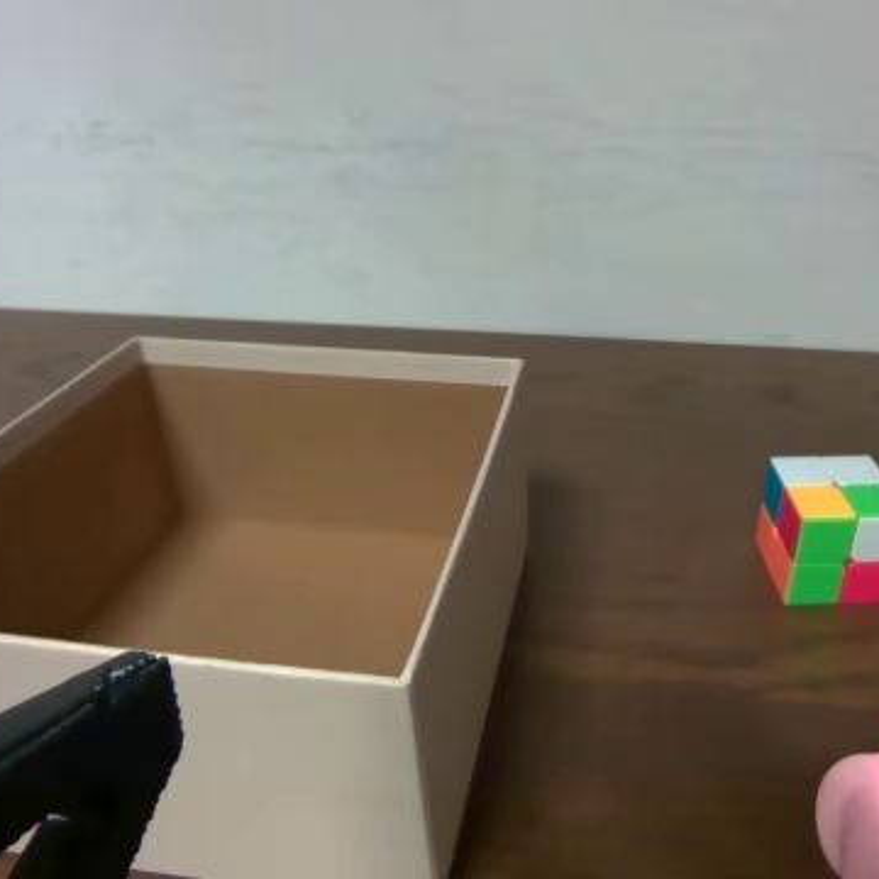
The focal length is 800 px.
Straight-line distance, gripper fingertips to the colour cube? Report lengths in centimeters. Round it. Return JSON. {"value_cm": 27}
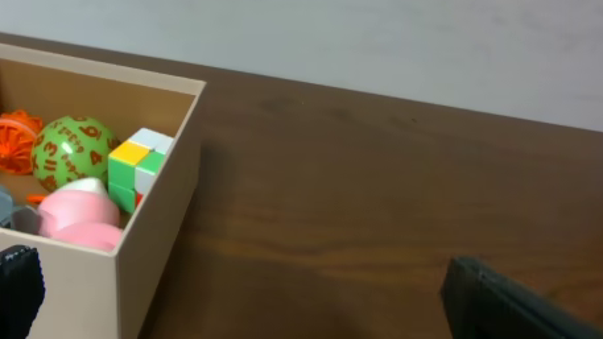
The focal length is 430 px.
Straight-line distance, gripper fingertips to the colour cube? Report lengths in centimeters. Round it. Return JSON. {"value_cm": 23}
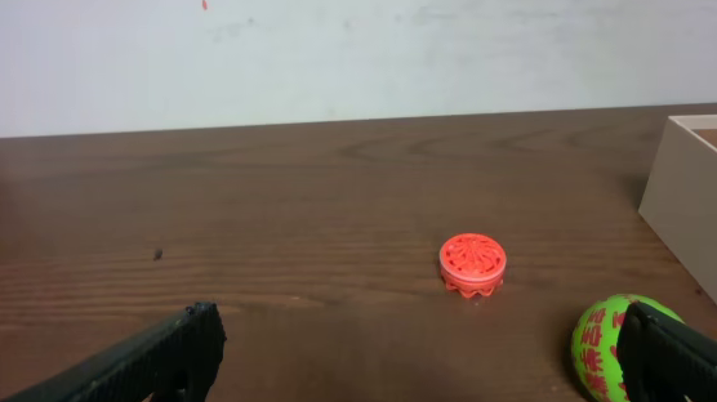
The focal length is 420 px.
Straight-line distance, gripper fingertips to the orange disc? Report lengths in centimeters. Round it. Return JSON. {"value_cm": 24}
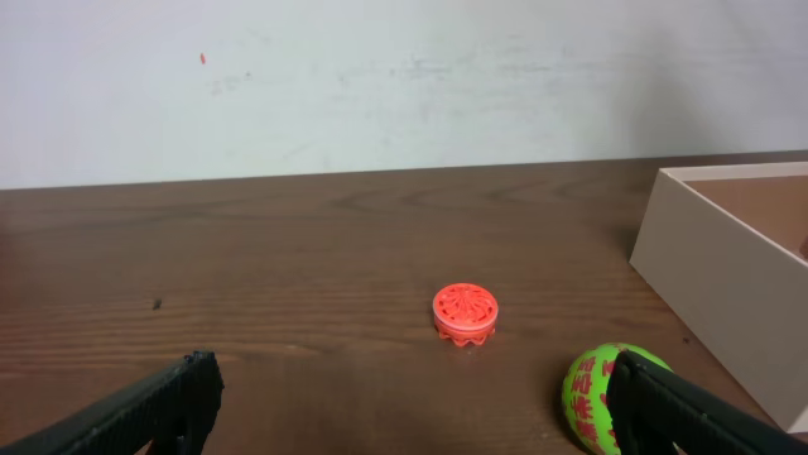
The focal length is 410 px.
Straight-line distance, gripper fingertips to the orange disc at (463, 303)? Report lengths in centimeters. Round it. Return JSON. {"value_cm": 24}
